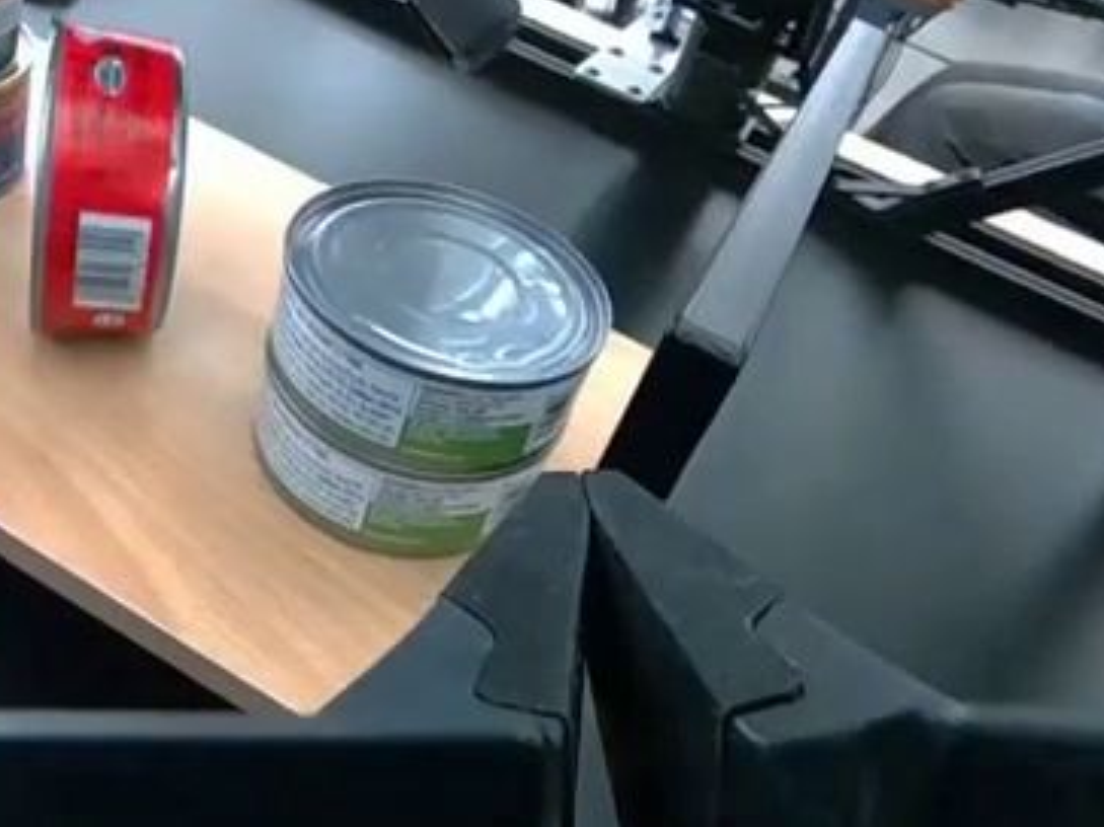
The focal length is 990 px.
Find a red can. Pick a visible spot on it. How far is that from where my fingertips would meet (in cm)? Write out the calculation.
Where the fingertips would meet: pixel (589, 521), depth ≈ 11.0 cm
Red can: pixel (107, 183), depth ≈ 24.0 cm
Forward = object depth − fingertip depth = 24.0 − 11.0 = 13.0 cm
Right of the fingertips ≈ -10.5 cm
Down from the fingertips ≈ -5.9 cm
Total distance = √(forward² + right² + down²) = √(13.0² + (-10.5)² + (-5.9)²) = 17.7 cm
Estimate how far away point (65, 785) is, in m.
0.034
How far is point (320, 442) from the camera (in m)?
0.239
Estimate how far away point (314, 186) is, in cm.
38.5
